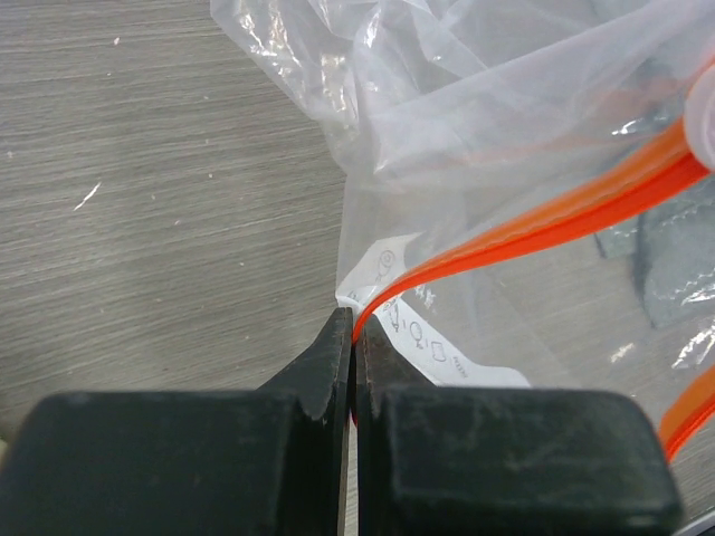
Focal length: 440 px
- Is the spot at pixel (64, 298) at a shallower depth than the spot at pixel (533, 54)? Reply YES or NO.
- YES
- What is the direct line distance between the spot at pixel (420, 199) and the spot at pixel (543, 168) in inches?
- 5.3 inches
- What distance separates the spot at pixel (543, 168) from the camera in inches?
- 16.3 inches
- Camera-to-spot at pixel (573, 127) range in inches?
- 16.9 inches
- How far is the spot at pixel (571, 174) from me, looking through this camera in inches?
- 16.5 inches
